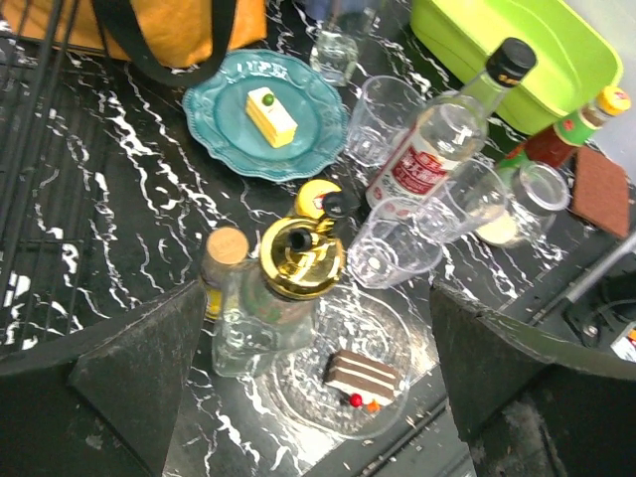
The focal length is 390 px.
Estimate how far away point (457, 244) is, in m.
0.517
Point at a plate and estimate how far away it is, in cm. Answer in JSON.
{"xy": [220, 123], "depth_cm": 47.7}
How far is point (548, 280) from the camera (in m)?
0.540
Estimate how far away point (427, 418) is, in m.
0.417
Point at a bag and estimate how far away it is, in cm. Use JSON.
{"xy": [173, 34], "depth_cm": 43.6}
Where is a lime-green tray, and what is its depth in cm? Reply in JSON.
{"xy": [462, 30], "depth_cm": 57.8}
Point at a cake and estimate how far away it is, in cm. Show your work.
Pixel: (270, 116)
Edges: (251, 91), (289, 142)
Span in pixels = sqrt((289 - 251)^2 + (142 - 91)^2) = 64 px
True span ≈ 7.4 cm
Distance = focal length * true span / span in pixels = 390 * 7.4 / 64 = 45.1 cm
